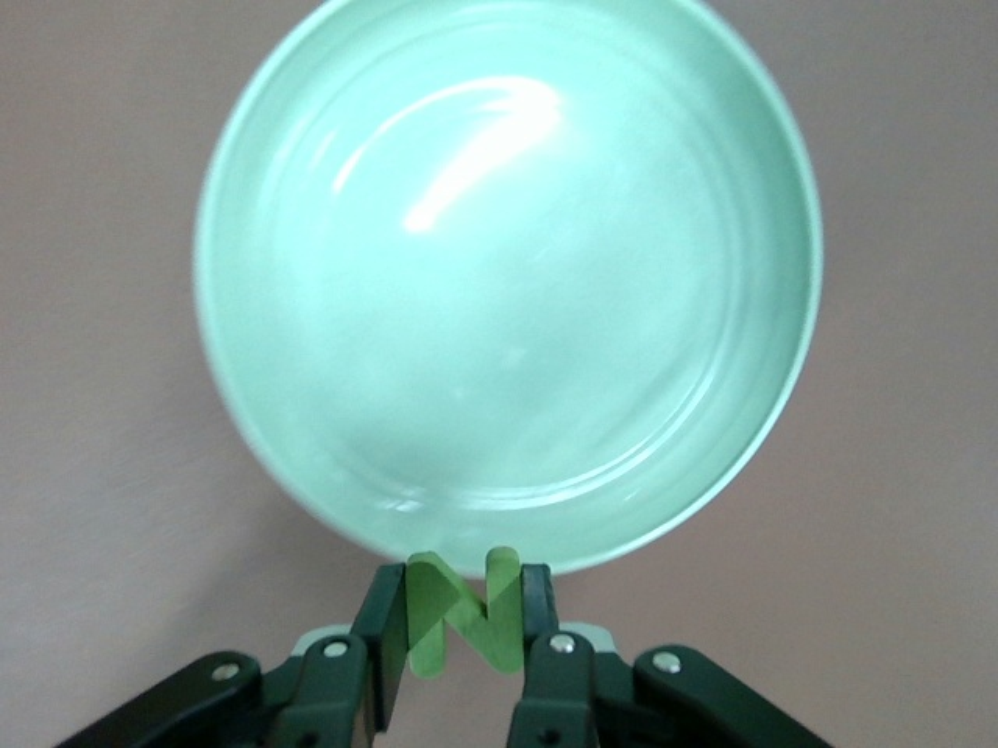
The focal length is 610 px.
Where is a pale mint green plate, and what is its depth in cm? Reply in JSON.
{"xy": [515, 281], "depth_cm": 21.2}
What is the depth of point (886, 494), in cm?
25.2
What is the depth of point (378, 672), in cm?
12.3
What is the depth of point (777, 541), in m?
0.251
